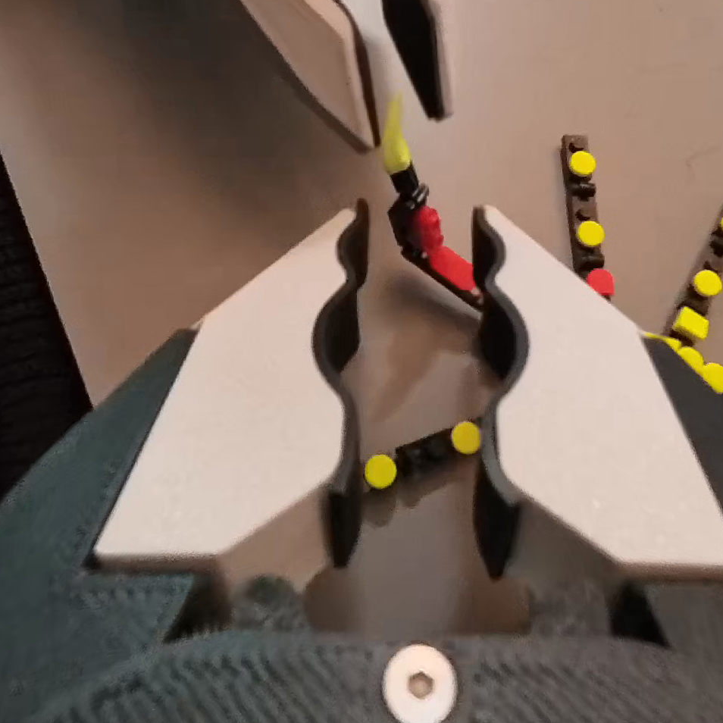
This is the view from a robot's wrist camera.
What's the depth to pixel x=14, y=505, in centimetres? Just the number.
7.6
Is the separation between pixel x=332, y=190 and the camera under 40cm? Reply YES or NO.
YES.
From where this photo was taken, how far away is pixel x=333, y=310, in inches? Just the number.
4.0
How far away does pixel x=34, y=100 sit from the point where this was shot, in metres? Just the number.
0.189
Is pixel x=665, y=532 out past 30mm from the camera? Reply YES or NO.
YES.
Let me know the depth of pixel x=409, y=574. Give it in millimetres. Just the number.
167
